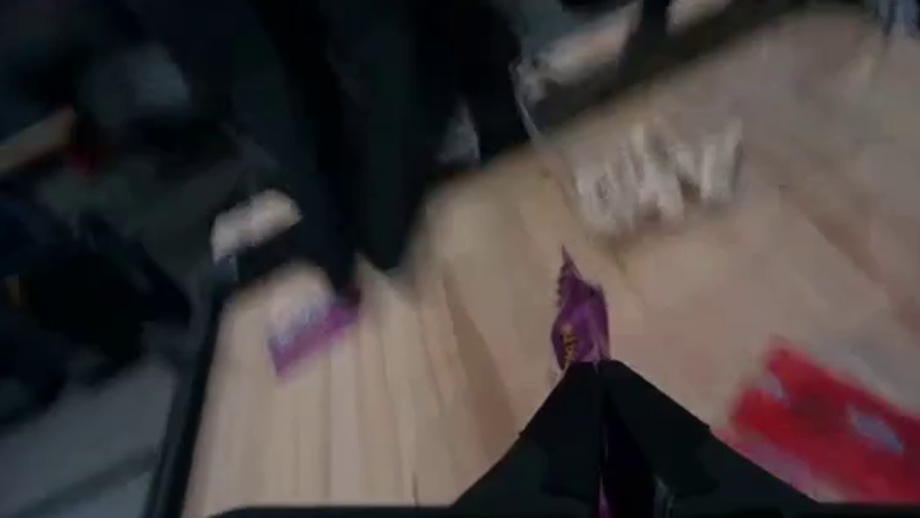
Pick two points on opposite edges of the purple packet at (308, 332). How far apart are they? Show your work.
True size ≈ 8.5 cm
Opposite edges: (272, 357), (350, 305)
Apparent size = √((350 − 272)² + (357 − 305)²) = 94 px
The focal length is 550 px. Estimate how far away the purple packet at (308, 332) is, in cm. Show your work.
Depth = focal length × true size ÷ apparent size = 550 × 8.5 ÷ 94 = 49.7 cm
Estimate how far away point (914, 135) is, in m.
0.407
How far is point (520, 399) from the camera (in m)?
0.379
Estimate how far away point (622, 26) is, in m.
0.670
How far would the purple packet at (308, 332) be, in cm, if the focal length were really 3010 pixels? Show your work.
Depth = focal length × true size ÷ apparent size = 3010 × 8.5 ÷ 94 = 272.2 cm
